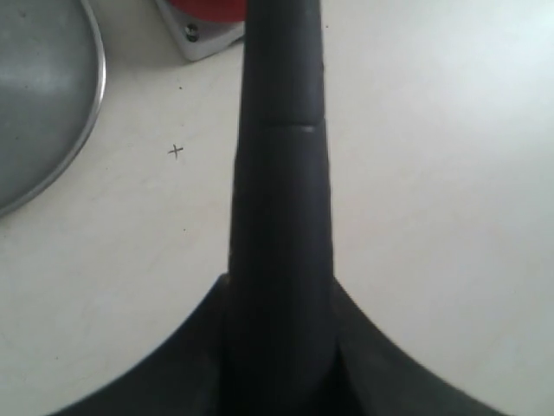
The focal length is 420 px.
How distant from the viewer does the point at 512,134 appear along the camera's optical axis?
349 mm

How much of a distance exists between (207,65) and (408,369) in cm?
26.1

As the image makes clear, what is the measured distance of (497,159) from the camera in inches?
13.44

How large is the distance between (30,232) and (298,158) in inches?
9.13

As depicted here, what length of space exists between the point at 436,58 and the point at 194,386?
0.34 m

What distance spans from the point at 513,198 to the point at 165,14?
292 mm

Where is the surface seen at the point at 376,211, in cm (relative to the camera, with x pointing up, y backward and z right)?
(-1.6, -31.0, 7.3)

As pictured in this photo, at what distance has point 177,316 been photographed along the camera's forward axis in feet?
0.88

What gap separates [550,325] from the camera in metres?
0.33

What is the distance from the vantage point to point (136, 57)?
0.935 ft

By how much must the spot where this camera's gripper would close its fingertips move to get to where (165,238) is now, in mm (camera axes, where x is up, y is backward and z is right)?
(0, -153, -72)

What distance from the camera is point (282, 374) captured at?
0.07 m

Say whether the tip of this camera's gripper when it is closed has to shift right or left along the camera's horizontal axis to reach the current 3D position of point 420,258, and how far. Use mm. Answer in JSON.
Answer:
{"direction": "right", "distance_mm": 104}

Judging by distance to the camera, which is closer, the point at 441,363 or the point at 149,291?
the point at 149,291

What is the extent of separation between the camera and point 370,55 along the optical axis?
0.33 m

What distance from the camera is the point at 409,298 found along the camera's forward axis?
30.6 cm

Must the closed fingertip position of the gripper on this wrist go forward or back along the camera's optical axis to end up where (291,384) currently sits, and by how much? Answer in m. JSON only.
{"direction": "back", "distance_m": 0.047}

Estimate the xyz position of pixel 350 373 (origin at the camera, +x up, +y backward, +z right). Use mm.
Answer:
(-31, -71, 12)

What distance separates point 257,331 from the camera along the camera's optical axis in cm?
7.5

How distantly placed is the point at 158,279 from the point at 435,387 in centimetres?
22.5

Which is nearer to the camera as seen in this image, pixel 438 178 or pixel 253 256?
pixel 253 256

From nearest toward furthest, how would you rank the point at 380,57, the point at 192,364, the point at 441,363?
the point at 192,364 → the point at 441,363 → the point at 380,57

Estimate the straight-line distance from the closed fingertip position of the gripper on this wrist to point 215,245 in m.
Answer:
0.17

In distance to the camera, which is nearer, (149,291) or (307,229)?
(307,229)

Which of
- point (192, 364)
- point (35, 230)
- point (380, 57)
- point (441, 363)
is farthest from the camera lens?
point (380, 57)

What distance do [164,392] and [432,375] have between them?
0.141ft

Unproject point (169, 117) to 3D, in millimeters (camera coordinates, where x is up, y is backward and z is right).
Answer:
(47, -285, -71)
